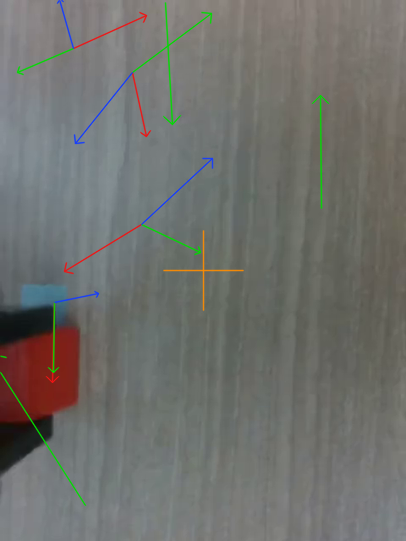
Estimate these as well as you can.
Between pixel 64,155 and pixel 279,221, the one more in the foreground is pixel 279,221.
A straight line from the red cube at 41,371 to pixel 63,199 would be 5.8 centimeters long.
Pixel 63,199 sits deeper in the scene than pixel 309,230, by 3.0 centimeters.
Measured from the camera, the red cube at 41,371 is 15.4 centimeters away.
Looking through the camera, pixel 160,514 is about 15.8 centimeters away.
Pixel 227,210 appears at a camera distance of 15.4 centimeters.
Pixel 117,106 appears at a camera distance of 16.8 centimeters.
